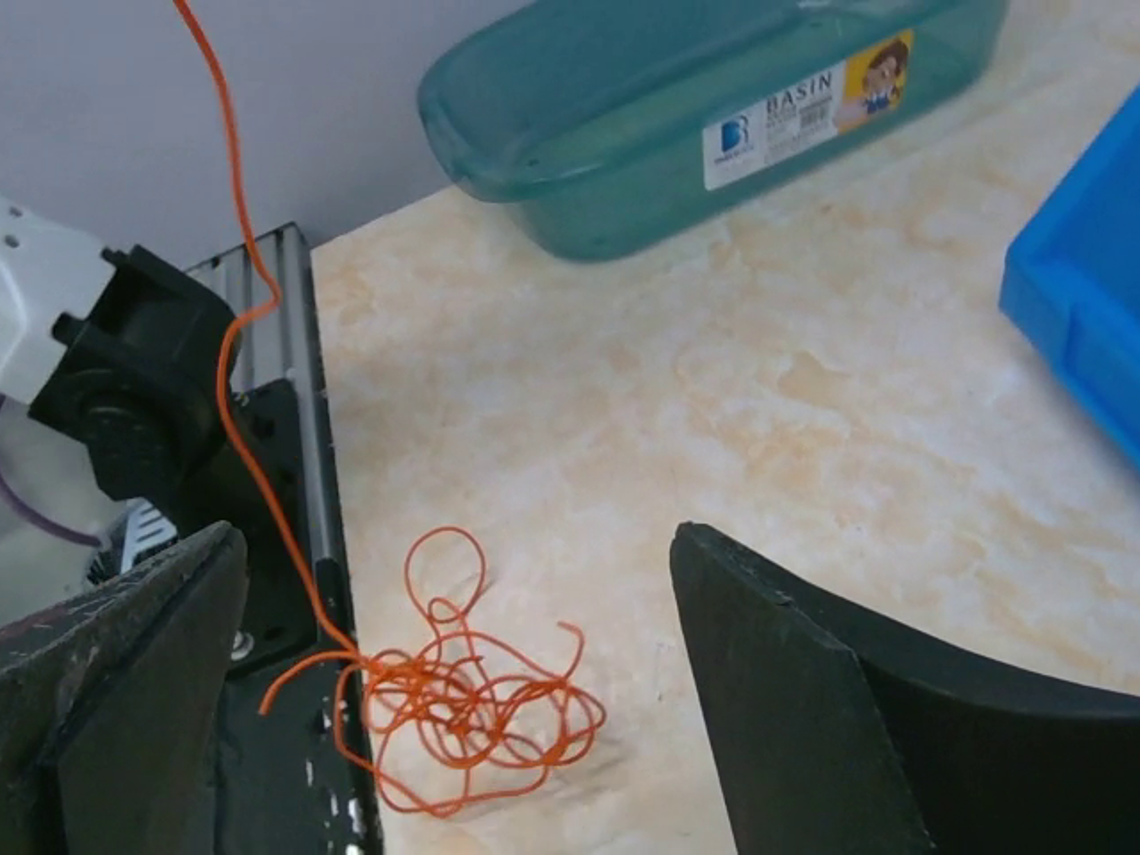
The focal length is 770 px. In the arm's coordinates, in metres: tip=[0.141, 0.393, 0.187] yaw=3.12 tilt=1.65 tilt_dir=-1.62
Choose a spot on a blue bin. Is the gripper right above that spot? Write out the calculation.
Blue bin: at (1108, 328)
Going straight down, the gripper lands at: (623, 831)
Offset right in the image ≈ 0.200 m
Offset up in the image ≈ 0.121 m
Image right, in the arm's axes = (cos(yaw), sin(yaw)) = (cos(3.12), sin(3.12)) = (-1.000, 0.022)
Image up, in the arm's axes = (-sin(yaw), cos(yaw)) = (-0.022, -1.000)
Move = offset right × image right + offset up × image up = 0.200 × (-1.000, 0.022) + 0.121 × (-0.022, -1.000) = (-0.203, -0.117) m
New position = tip + move = (0.141, 0.393) + (-0.203, -0.117) = (-0.062, 0.276) m
Distance to move = √((-0.203)² + (-0.117)²) = 0.234 m
Lined up (within 0.02 m)? 0.234 ≥ 0.02, so no
